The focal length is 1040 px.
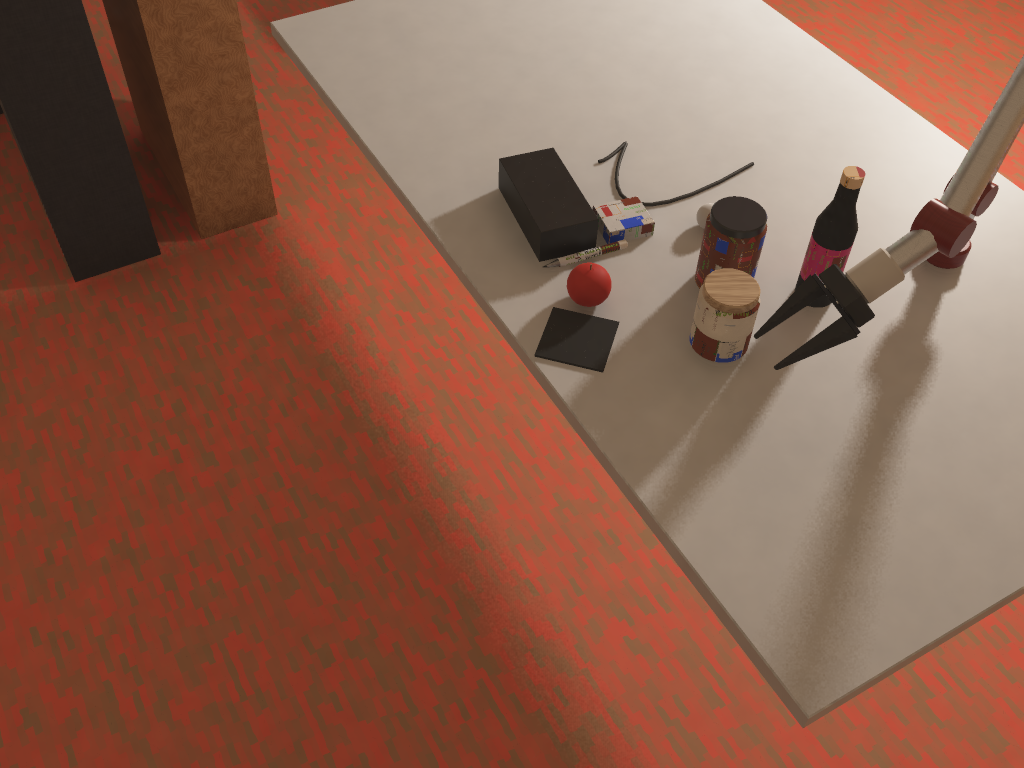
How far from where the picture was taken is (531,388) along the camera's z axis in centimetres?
259.9

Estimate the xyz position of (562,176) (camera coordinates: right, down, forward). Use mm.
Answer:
(81, -334, 1682)

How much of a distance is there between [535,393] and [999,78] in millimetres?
2146

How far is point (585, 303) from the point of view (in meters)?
1.55

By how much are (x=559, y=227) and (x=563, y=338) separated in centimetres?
18.9

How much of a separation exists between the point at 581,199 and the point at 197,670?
122.5 cm

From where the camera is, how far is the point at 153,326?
2.71 m

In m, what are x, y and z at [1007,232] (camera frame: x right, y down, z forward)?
(0.811, -0.248, 1.707)

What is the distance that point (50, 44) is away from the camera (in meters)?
2.35

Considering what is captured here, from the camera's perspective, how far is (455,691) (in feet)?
6.81

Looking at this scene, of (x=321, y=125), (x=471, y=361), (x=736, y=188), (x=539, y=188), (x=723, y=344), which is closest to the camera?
(x=723, y=344)

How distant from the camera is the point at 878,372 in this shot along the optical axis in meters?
1.50

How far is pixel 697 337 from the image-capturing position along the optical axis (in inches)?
58.75

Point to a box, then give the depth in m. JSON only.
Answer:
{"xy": [547, 204], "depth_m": 1.636}

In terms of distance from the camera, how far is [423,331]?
107.11 inches

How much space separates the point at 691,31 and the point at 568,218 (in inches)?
28.04

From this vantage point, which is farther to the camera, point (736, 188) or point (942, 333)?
point (736, 188)

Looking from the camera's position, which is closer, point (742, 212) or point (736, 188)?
point (742, 212)
